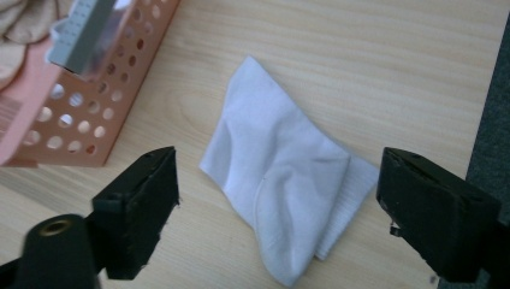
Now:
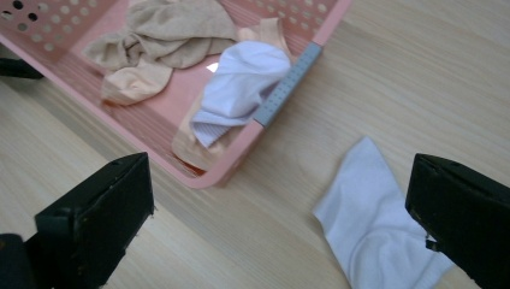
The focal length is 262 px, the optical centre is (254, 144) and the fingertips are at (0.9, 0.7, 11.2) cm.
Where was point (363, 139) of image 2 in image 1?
[245, 59]
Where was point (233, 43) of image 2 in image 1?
out of view
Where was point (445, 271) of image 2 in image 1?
[369, 191]
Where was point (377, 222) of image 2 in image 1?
[277, 157]
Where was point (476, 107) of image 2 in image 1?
out of view
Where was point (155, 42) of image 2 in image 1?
out of view
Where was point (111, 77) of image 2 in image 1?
out of view
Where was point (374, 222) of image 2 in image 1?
[274, 157]
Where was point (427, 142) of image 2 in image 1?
[330, 44]
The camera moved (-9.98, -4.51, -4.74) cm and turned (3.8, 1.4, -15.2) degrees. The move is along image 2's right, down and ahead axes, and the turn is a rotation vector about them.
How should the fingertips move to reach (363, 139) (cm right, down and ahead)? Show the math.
Same point in image 1: (245, 59)
Lens distortion: small
Corrected for the turn = (245, 59) rotated by (-3.8, -1.4, 15.2) degrees = (259, 77)
Parallax in x = 259 - 363 = -104 px
Pixels from centre = 259 - 254 = 5 px
Depth = (focal length · move right - pixels from centre · move ahead) / parallax = (262 · (-9.98) - 5 · (-4.74)) / (-104) = (-2614.76 - (-23.7)) / (-104) = -2591.06 / (-104) = 24.9 cm
Right of the camera = (x - centre x) · depth / focal length = (363 - 254) · 24.9 / 262 = 10.4 cm
Down from the camera = (y - centre y) · depth / focal length = (139 - 144) · 24.9 / 262 = -0.5 cm
From the fingertips = (right, down, depth) - fingertips = (10.4, -0.5, 24.9) - (0.9, 0.7, 11.2) = (9.5, -1.2, 13.7) cm
Would closing now pinch that exact spot? no
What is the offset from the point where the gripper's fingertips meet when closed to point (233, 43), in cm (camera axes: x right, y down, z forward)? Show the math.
Same point in image 1: out of view, so can't triangulate
Depth by eye ≈ 29.4 cm
Right of the camera = (x - centre x) · depth / focal length = (233 - 254) · 29.4 / 262 = -2.4 cm
Down from the camera = (y - centre y) · depth / focal length = (43 - 144) · 29.4 / 262 = -11.3 cm
From the fingertips = (right, down, depth) - fingertips = (-2.4, -11.3, 29.4) - (0.9, 0.7, 11.2) = (-3.3, -12.0, 18.2) cm
Would closing now pinch that exact spot? no
